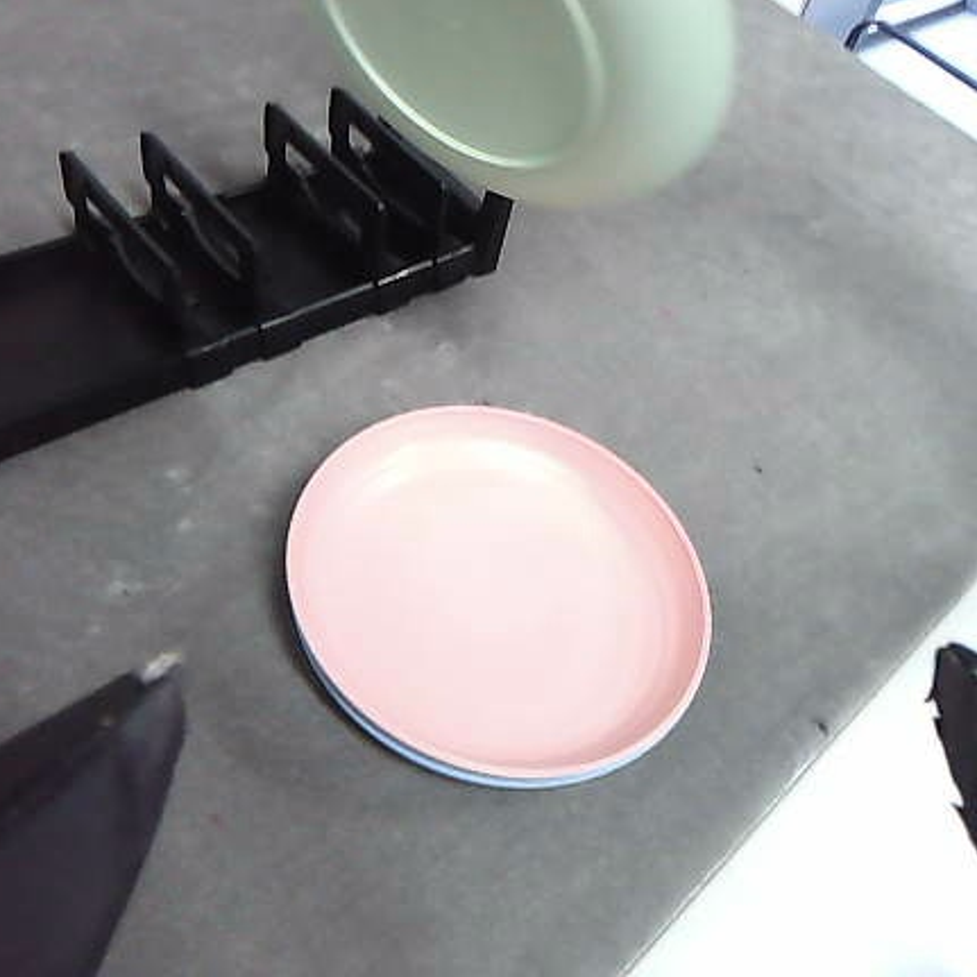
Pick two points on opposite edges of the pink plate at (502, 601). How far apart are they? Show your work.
Real size ≈ 20.0 cm
Edge pixels: (285, 553), (707, 637)
Size in the image = √((707 - 285)² + (637 - 553)²) = 430 px
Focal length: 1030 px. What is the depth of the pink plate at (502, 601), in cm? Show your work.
Depth = focal length · real size / size in the image = 1030 · 20.0 / 430 = 47.9 cm
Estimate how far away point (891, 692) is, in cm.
53.1
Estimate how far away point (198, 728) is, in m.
0.426
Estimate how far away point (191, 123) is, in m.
0.687
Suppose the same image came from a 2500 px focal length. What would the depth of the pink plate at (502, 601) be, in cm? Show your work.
Depth = focal length · real size / size in the image = 2500 · 20.0 / 430 = 116.3 cm
